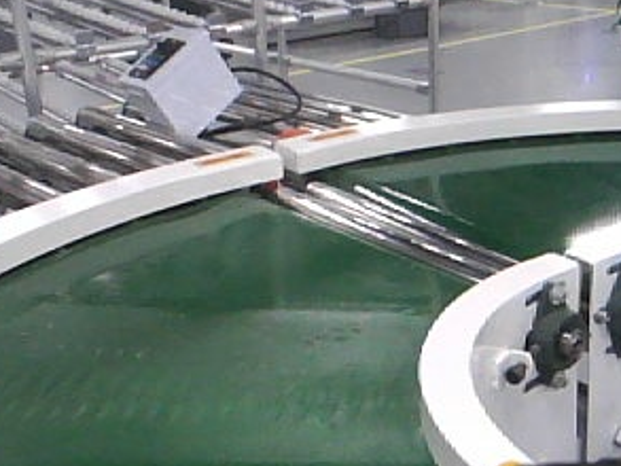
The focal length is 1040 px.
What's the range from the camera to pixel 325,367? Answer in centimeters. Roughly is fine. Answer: Looks like 89 cm.
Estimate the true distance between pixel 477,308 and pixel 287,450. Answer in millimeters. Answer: I'd say 219 mm.
